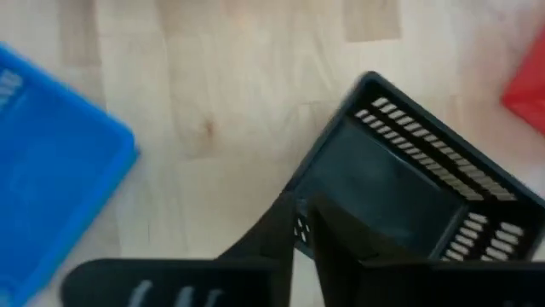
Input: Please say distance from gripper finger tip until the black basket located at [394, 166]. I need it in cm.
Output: 13.7 cm
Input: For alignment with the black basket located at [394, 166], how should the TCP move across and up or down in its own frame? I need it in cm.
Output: Right 8.4 cm, then down 3.0 cm
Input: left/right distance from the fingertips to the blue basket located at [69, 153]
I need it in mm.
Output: Left 155 mm
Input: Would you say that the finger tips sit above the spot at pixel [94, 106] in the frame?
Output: No
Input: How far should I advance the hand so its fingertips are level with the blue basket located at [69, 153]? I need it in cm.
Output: 8.5 cm
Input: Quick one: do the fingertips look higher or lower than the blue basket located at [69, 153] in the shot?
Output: Lower
